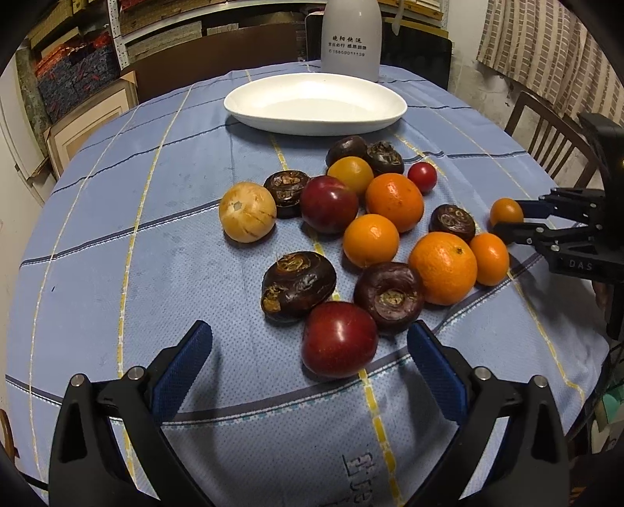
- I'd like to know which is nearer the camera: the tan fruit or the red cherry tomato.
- the tan fruit
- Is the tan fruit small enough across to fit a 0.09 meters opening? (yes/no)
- yes
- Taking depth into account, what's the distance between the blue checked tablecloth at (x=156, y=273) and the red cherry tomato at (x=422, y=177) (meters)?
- 0.236 meters
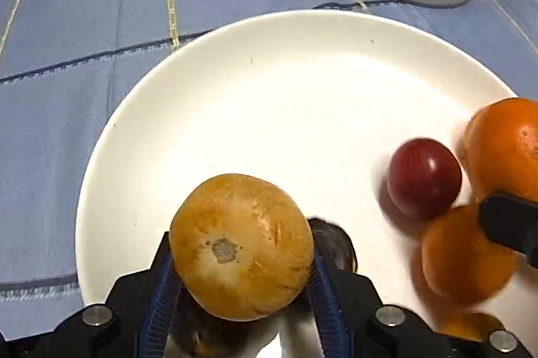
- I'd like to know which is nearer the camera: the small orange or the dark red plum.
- the small orange
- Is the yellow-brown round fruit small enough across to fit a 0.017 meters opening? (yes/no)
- no
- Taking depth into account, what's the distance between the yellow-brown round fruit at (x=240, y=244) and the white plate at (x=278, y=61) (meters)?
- 0.158 meters
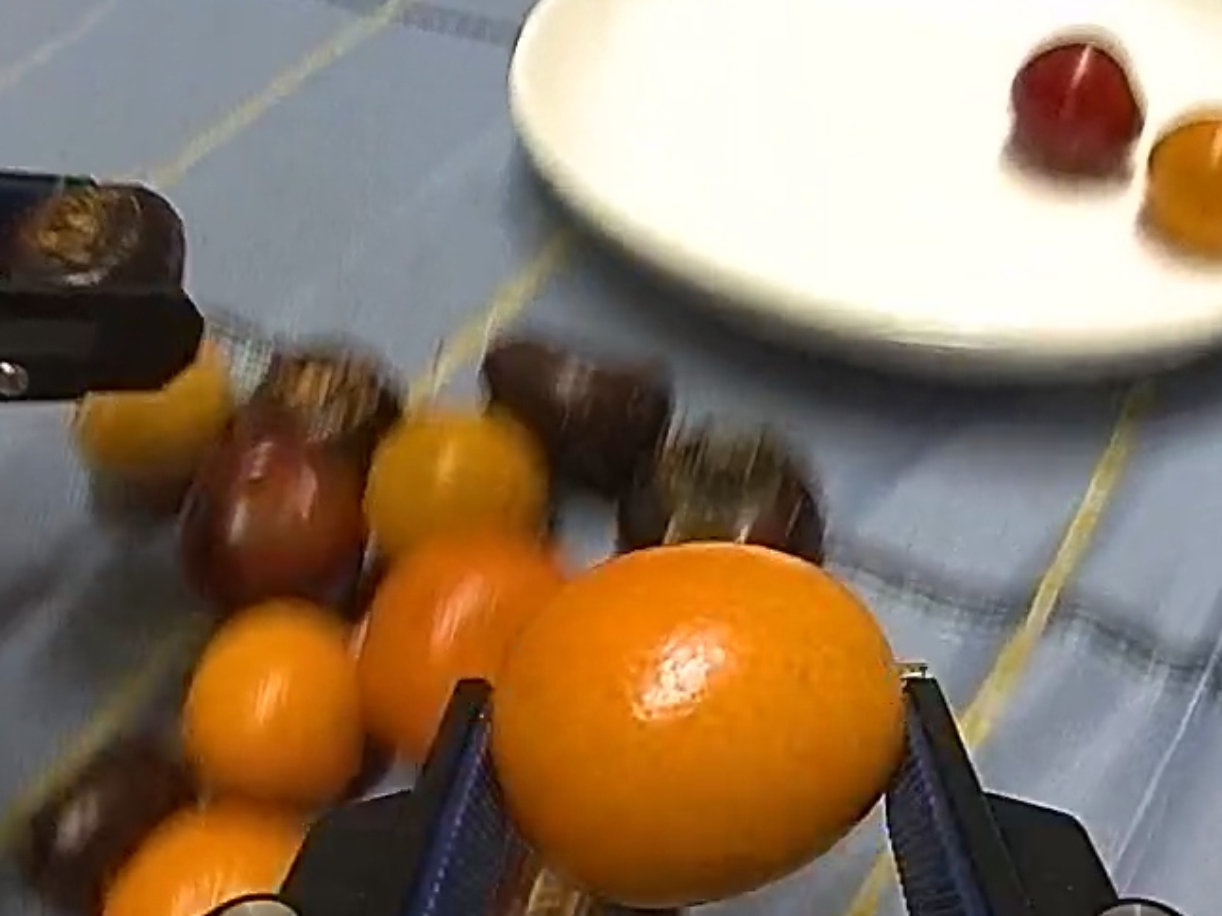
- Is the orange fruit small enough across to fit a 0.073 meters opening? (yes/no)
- yes
